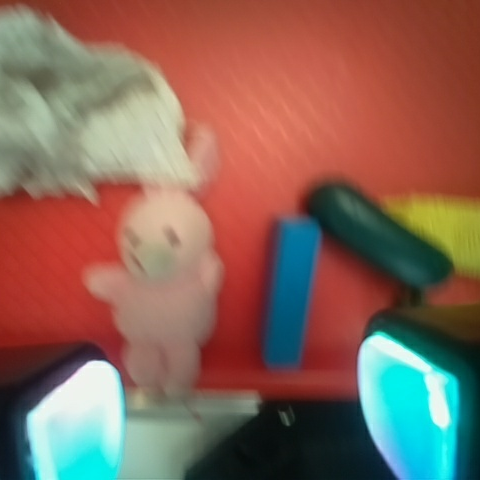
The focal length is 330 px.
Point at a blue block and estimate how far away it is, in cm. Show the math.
Location: (297, 235)
Endpoints: (281, 367), (300, 218)
Apparent size = √((300 − 281)² + (367 − 218)²) = 150 px
Actual size ≈ 7.0 cm
Distance = focal length × actual size / apparent size = 330 × 7.0 / 150 = 15.4 cm
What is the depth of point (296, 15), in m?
0.146
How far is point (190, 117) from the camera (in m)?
0.149
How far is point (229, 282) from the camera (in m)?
0.158
